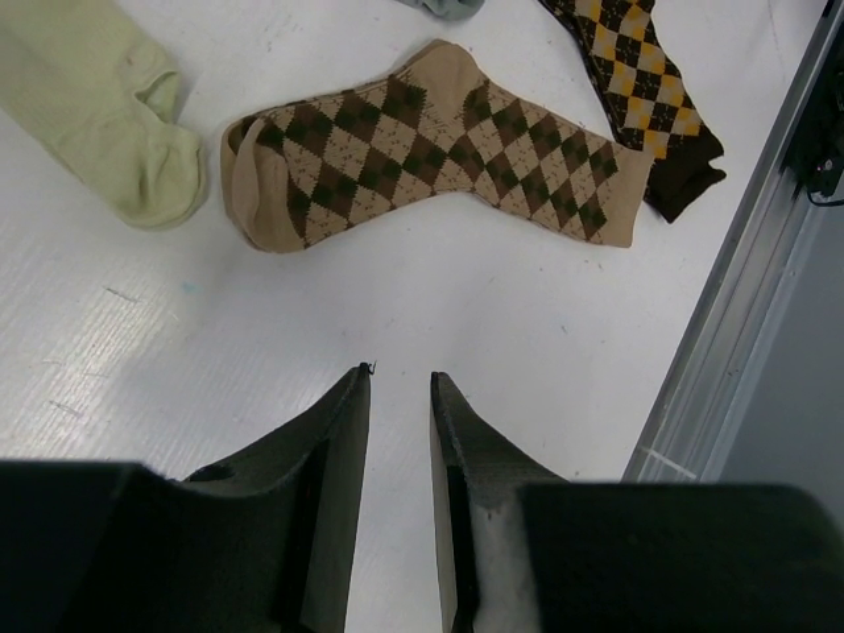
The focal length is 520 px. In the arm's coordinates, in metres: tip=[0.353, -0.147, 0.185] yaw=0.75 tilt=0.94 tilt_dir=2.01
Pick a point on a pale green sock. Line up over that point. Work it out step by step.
Pale green sock: at (99, 112)
Where the gripper would land: (300, 346)
Offset right in the picture ~ -0.103 m
Offset up in the picture ~ 0.117 m
Picture right, in the arm's axes = (cos(yaw), sin(yaw)) = (cos(0.75), sin(0.75)) = (0.732, 0.682)
Picture up, in the arm's axes = (-sin(yaw), cos(yaw)) = (-0.682, 0.732)
Move = offset right * picture right + offset up * picture up = -0.103 * (0.732, 0.682) + 0.117 * (-0.682, 0.732) = (-0.155, 0.015) m
Target = tip + move = (0.353, -0.147) + (-0.155, 0.015) = (0.198, -0.132) m
Distance to move = sqrt((-0.155)**2 + 0.015**2) = 0.156 m
Already lined up (within 0.02 m)? 0.156 >= 0.02, so no
